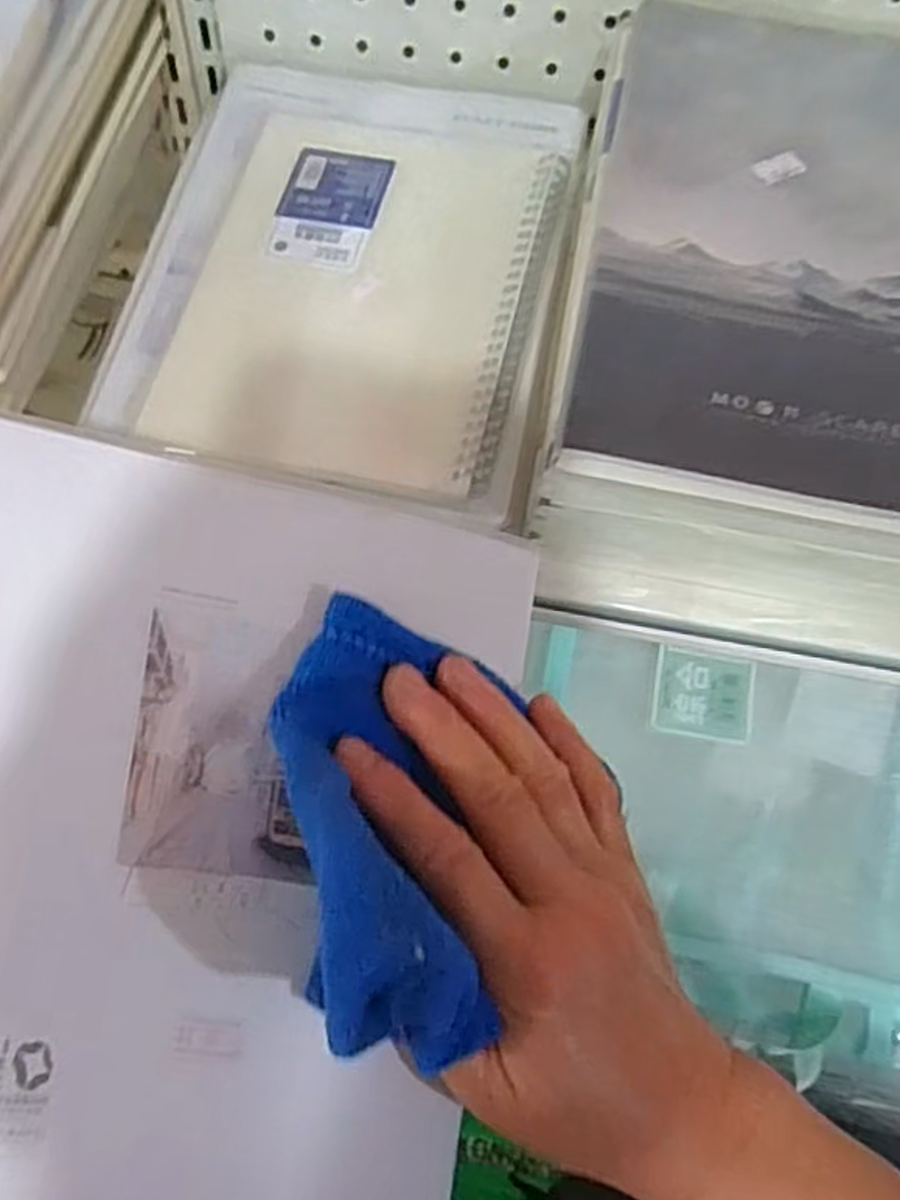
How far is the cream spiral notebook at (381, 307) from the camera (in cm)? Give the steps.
Opposite edges: (411, 133), (315, 477)
Actual size ≈ 16.3 cm
Size in pixels = √((411 − 315)² + (477 − 133)²) = 357 px
Focal length ≈ 920 px
Distance from the camera = focal length × actual size / size in pixels = 920 × 16.3 / 357 = 42.0 cm
